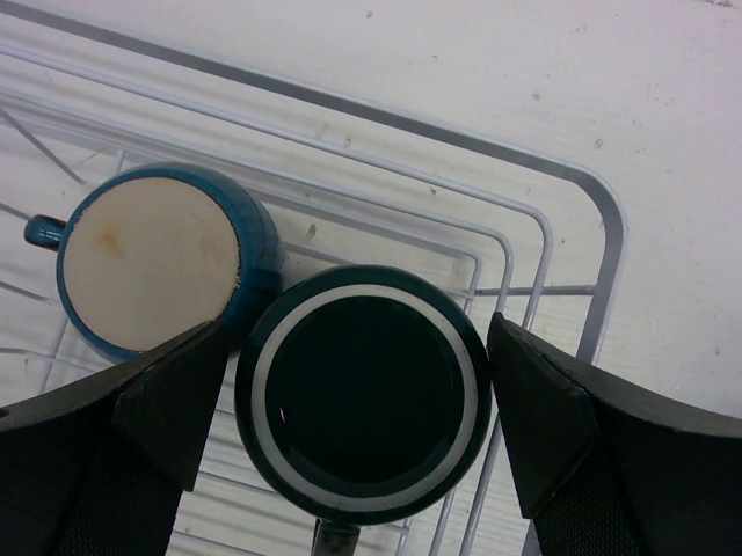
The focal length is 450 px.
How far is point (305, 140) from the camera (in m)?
0.245
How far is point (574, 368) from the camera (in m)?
0.100
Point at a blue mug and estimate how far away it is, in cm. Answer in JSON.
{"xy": [151, 262], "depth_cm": 15.7}
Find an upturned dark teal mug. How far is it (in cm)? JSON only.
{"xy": [362, 400], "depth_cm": 13.5}
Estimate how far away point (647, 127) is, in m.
0.252
